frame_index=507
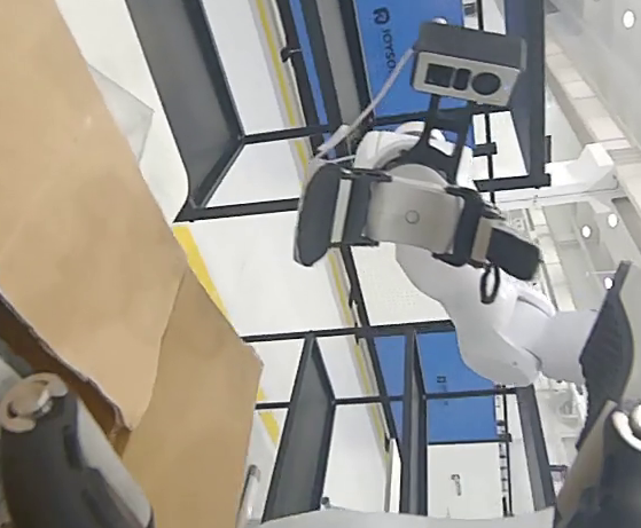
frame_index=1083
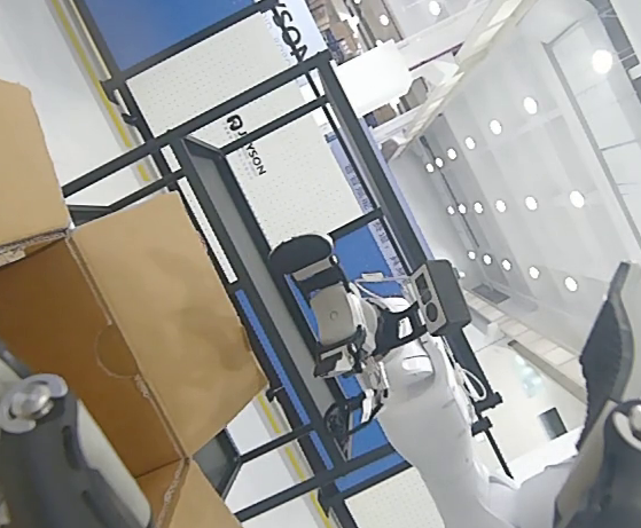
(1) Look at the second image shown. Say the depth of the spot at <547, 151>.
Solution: 272.8 inches from the camera.
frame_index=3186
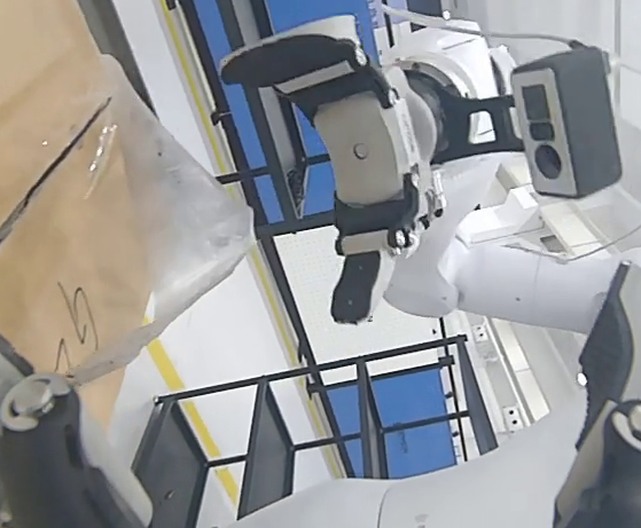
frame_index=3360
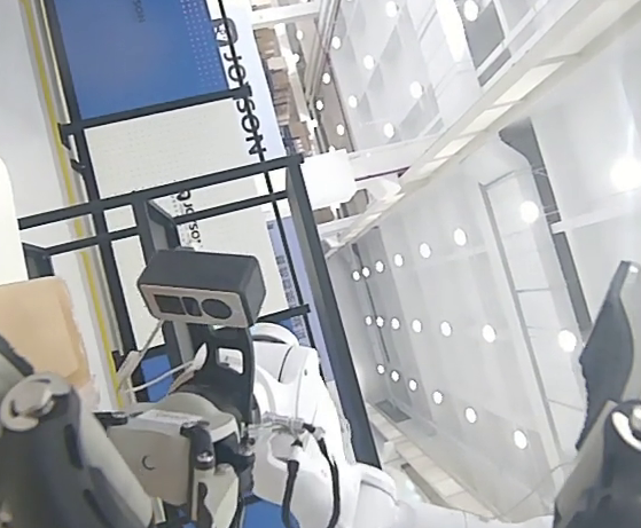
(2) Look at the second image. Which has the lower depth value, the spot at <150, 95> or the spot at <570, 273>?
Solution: I'd say the spot at <150, 95>.
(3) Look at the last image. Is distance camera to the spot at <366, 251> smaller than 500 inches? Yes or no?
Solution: yes
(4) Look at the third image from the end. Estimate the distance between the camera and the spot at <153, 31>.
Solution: The spot at <153, 31> sits about 125.1 inches away.
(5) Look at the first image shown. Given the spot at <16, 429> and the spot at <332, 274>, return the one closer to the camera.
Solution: That would be the spot at <16, 429>.
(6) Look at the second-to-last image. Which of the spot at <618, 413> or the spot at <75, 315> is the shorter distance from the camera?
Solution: the spot at <618, 413>
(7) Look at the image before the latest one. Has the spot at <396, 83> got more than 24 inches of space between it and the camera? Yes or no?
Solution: no
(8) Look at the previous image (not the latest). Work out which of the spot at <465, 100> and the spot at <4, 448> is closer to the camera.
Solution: The spot at <4, 448> is closer to the camera.
